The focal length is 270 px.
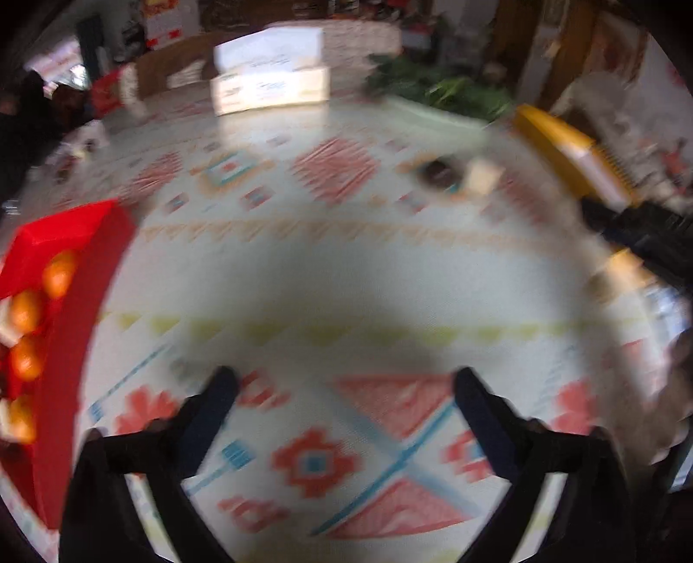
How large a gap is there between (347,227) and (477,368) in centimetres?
11.3

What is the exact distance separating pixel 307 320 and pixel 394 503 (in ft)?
0.32

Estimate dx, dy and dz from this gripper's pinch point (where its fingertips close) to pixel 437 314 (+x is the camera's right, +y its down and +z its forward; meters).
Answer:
(0.050, -0.023, 0.006)

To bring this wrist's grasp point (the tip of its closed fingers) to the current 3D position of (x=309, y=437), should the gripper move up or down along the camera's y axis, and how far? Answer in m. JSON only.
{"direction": "down", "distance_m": 0.028}

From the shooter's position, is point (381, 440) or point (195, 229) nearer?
point (381, 440)

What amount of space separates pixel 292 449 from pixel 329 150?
22.3cm

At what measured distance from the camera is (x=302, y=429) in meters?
0.10

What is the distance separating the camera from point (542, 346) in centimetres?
12.9

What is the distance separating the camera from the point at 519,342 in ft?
0.43

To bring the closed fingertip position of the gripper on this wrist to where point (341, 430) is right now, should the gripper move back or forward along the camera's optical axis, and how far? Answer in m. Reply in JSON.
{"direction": "back", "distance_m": 0.025}

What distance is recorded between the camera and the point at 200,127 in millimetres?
246

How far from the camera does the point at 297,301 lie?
0.14m

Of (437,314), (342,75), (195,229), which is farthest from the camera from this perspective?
(342,75)

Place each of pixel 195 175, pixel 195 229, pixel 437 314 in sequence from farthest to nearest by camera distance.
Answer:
1. pixel 195 175
2. pixel 195 229
3. pixel 437 314

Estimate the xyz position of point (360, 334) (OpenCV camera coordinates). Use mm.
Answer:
(7, 21, 128)

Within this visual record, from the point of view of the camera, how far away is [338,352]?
12.4cm

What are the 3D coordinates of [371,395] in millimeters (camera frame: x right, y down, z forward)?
(12, 47, 114)

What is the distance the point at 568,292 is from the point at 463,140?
20.8cm

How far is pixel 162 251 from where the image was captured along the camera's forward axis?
14.8 cm

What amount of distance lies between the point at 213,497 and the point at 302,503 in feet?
0.14

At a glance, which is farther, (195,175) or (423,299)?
(195,175)

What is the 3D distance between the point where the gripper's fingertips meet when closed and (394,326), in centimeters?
3.0

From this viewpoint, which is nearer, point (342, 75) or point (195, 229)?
point (195, 229)

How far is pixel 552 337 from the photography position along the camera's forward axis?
0.13 meters

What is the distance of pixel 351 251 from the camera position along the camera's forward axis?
6.08 inches

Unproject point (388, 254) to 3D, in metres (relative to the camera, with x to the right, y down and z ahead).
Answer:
(0.025, -0.022, 0.155)

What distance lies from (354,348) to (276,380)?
0.04 metres
